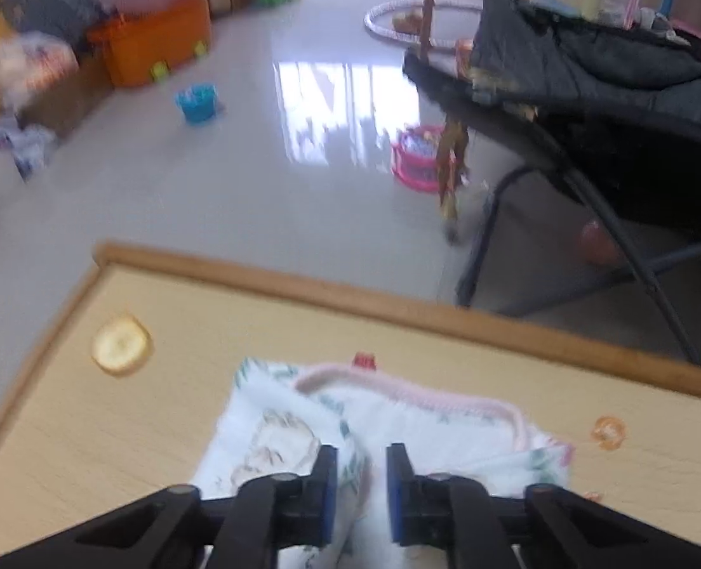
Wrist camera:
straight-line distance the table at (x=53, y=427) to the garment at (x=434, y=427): 21.9 cm
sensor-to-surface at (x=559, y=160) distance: 47.1 cm
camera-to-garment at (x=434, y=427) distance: 21.8 cm
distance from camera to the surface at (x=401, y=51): 179.7 cm
